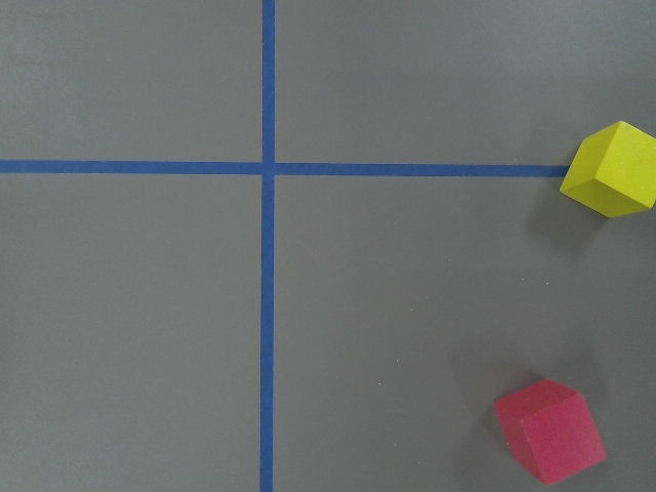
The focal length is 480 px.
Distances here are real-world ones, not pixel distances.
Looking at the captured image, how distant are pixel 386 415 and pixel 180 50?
13.27 inches

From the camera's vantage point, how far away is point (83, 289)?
37.0 centimetres

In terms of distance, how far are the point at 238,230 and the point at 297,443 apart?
0.17m

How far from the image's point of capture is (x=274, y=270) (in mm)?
380

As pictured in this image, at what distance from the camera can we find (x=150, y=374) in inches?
14.54

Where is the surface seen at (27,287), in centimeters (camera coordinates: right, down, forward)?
(-23.3, 3.1, 36.8)

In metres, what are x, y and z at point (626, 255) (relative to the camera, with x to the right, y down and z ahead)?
(0.250, 0.006, 0.397)

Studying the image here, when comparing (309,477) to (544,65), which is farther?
(544,65)

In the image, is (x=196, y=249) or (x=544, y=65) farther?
(x=544, y=65)

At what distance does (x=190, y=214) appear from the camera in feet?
1.24

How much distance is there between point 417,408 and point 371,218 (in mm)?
156

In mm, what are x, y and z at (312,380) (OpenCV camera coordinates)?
(-13, 105, 376)

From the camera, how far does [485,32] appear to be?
402 mm

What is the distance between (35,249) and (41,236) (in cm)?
1.1

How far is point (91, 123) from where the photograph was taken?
1.240ft

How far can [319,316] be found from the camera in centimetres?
37.9

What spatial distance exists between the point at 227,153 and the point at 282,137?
4.6cm

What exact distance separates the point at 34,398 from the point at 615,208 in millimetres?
476

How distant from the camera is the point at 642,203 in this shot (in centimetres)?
34.8

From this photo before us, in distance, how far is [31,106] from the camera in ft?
1.23

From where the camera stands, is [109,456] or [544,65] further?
[544,65]
